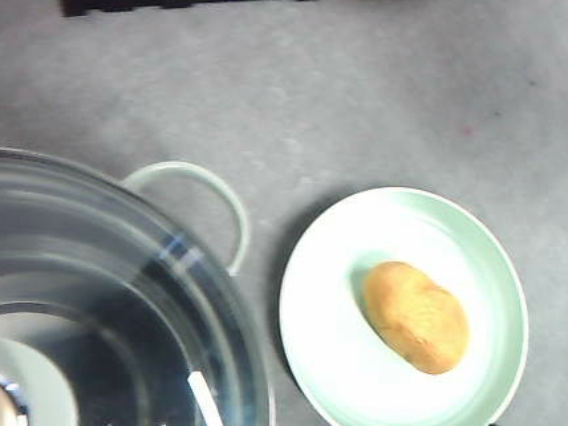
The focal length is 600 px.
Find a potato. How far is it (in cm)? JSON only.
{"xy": [416, 316], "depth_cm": 43.5}
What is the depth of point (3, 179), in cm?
27.3
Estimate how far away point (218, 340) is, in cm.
30.3
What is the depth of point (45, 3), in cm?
43.6
